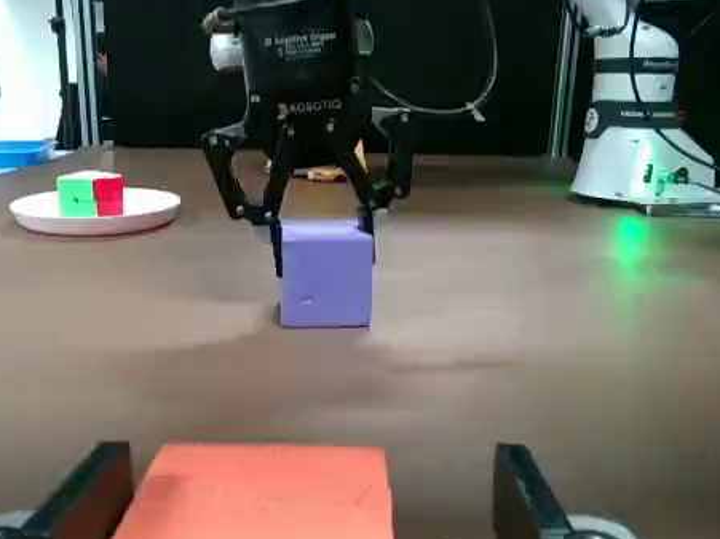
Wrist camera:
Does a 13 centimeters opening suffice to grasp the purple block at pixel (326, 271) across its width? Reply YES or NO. YES
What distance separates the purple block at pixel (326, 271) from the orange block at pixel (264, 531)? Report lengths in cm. 27.2 centimeters
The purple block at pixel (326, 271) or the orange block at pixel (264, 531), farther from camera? The purple block
